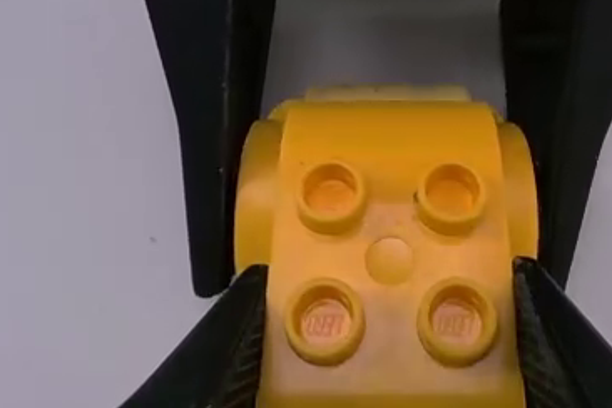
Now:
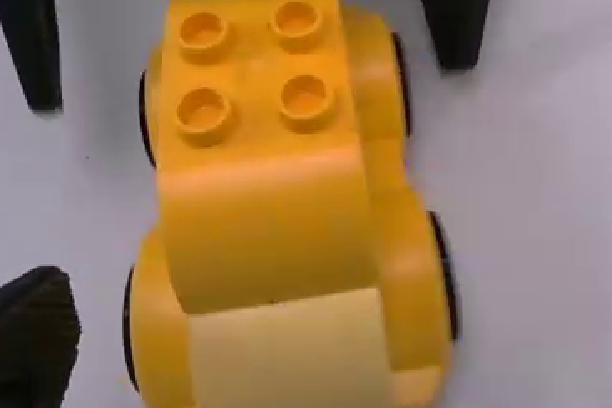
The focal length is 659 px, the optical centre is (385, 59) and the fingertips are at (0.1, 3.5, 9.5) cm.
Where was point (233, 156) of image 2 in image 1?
[359, 383]
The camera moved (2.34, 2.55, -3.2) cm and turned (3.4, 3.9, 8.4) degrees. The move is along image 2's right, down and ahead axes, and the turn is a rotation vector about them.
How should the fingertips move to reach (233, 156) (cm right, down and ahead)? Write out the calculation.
Match in image 1: (359, 383)
Lens distortion: small
Corrected for the turn = (359, 383) rotated by (-3.4, -3.9, -8.4) degrees = (365, 438)
Disparity in y = 438 - 156 = 282 px
Pixels from centre = 438 - 59 = 379 px
Depth = (focal length * move down - pixels from centre * move ahead) / disparity = (659 * 2.55 - 379 * (-3.2)) / 282 = (1680.45 - (-1212.8)) / 282 = 2893.25 / 282 = 10.3 cm
Right of the camera = (x - centre x) * depth / focal length = (233 - 385) * 10.3 / 659 = -2.4 cm
Down from the camera = (y - centre y) * depth / focal length = (156 - 59) * 10.3 / 659 = 1.5 cm
Offset = (right, down, depth) - fingertips = (-2.4, 1.5, 10.3) - (0.1, 3.5, 9.5) = (-2.5, -2.0, 0.8) cm
Between the fingers? maybe
